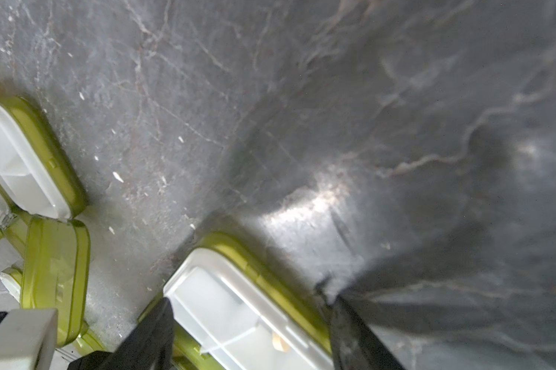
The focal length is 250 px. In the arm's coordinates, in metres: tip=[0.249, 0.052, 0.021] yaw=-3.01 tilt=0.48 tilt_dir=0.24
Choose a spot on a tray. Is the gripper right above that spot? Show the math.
Tray: pixel (231, 314)
Going straight down, the gripper lands at: (258, 306)
Error right in the image ≈ -0.013 m
Error up in the image ≈ -0.016 m
Image right, in the arm's axes = (cos(yaw), sin(yaw)) = (cos(-3.01), sin(-3.01)) = (-0.991, -0.131)
Image up, in the arm's axes = (-sin(yaw), cos(yaw)) = (0.131, -0.991)
Move = error right * image right + error up * image up = -0.013 * (-0.991, -0.131) + (-0.016) * (0.131, -0.991) = (0.011, 0.018) m
Goal = tip + move = (0.249, 0.052) + (0.011, 0.018) = (0.260, 0.070) m
Distance to move = sqrt(0.011^2 + 0.018^2) = 0.021 m
Lined up (within 0.02 m)? 0.021 >= 0.02, so no
